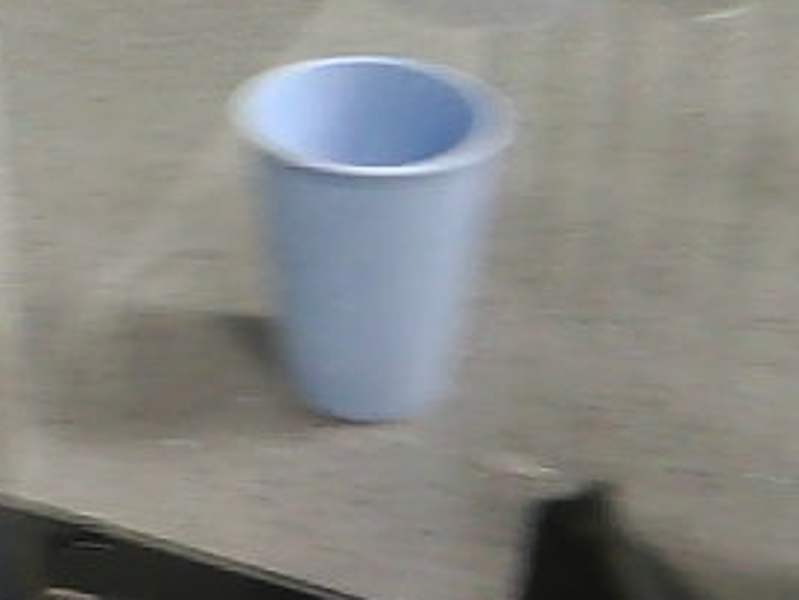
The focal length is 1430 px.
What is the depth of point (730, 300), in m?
0.554
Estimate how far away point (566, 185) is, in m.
0.629
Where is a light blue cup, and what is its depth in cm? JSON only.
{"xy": [396, 279], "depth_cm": 45.5}
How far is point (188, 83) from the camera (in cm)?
71.5
